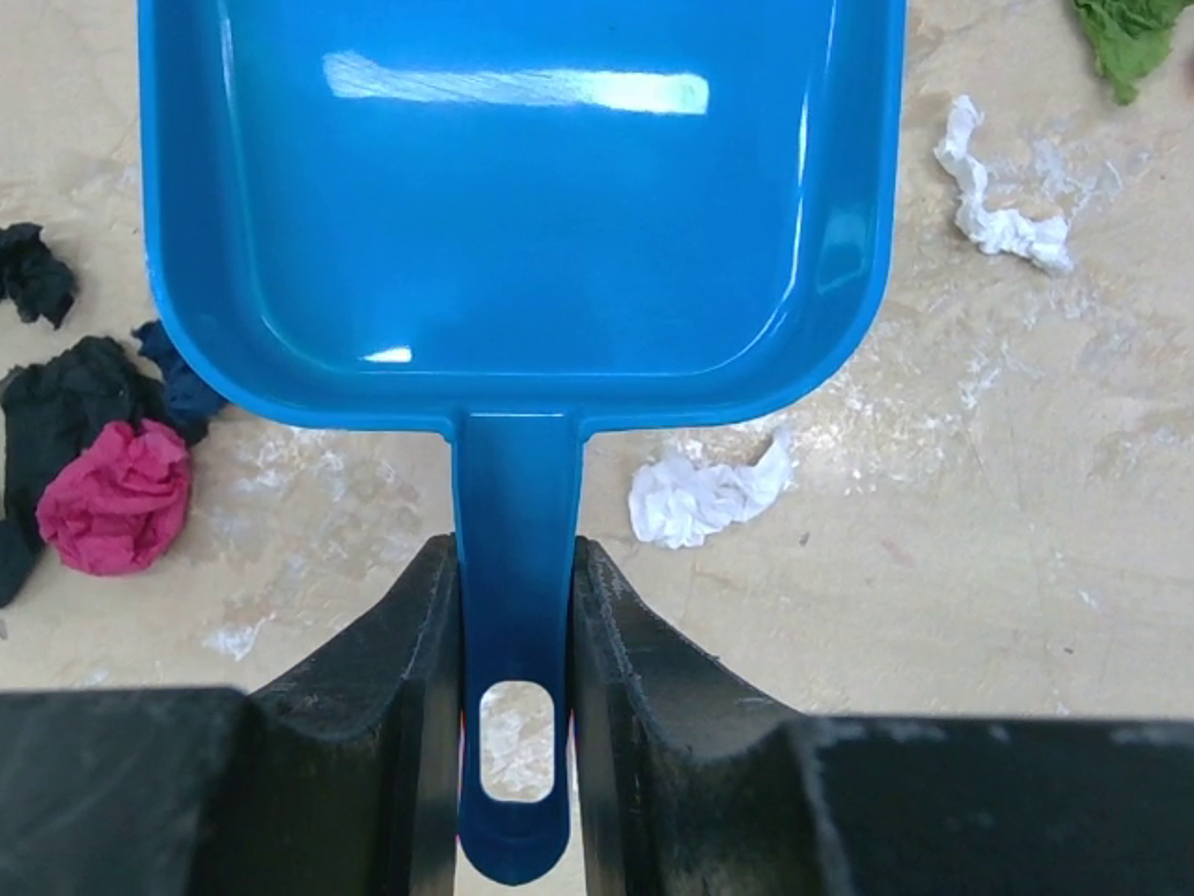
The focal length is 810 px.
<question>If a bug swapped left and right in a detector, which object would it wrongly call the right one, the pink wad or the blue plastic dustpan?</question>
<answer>the pink wad</answer>
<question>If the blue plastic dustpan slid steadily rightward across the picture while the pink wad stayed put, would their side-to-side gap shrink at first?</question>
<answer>no</answer>
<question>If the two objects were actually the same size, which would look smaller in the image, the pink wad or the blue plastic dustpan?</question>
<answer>the pink wad</answer>
